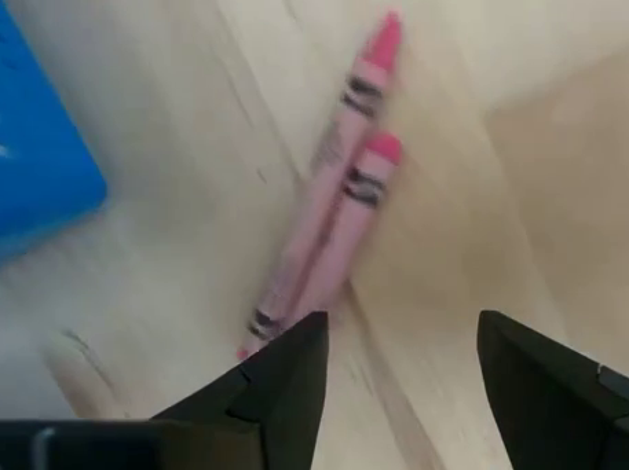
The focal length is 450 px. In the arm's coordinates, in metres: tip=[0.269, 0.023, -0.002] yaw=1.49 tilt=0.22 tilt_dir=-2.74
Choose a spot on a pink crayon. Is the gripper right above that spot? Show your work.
Pink crayon: at (370, 173)
Spot straight below the gripper: (410, 317)
Gap right in the picture ≈ -0.010 m
Gap up in the picture ≈ 0.036 m
Picture right, in the arm's axes = (cos(yaw), sin(yaw)) = (cos(1.49), sin(1.49)) = (0.081, 0.997)
Picture up, in the arm's axes = (-sin(yaw), cos(yaw)) = (-0.997, 0.081)
Move = gap right × picture right + gap up × picture up = -0.010 × (0.081, 0.997) + 0.036 × (-0.997, 0.081) = (-0.037, -0.007) m
Target = tip + move = (0.269, 0.023) + (-0.037, -0.007) = (0.232, 0.016) m
Length of the move = √((-0.037)² + (-0.007)²) = 0.038 m
Lined up (within 0.02 m)? 0.038 ≥ 0.02, so no
